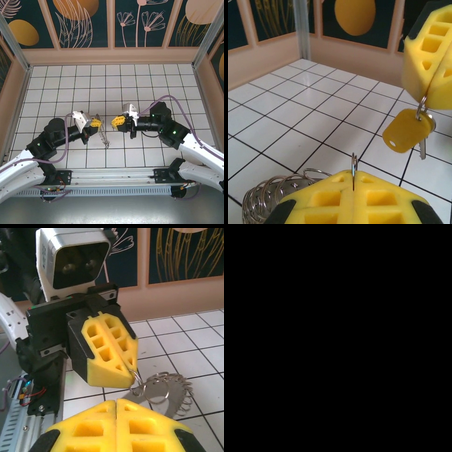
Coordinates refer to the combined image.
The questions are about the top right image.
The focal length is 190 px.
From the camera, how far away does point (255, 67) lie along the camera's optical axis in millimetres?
740

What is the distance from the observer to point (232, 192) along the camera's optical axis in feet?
1.151

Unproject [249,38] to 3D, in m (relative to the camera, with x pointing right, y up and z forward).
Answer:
(-0.327, 0.265, 0.682)

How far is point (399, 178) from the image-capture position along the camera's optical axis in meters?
0.382

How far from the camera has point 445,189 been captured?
1.186 feet

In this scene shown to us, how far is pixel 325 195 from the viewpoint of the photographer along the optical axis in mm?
72

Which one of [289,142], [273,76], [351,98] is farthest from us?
[273,76]

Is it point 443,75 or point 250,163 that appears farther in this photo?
point 250,163

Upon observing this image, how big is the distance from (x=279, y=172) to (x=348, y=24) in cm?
62.8

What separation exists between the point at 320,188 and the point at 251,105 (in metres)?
0.568

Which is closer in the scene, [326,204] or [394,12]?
[326,204]

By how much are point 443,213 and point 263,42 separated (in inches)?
30.86

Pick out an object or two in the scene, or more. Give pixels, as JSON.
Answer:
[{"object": "thin metal keyring", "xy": [353, 163]}, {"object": "small ring", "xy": [420, 107]}]

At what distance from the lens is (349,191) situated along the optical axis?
7.0 centimetres

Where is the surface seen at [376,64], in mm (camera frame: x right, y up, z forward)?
(155, 201, 771)

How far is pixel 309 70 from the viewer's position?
0.786m

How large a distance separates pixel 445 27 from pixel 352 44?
72.3cm

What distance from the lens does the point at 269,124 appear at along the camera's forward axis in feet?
1.665
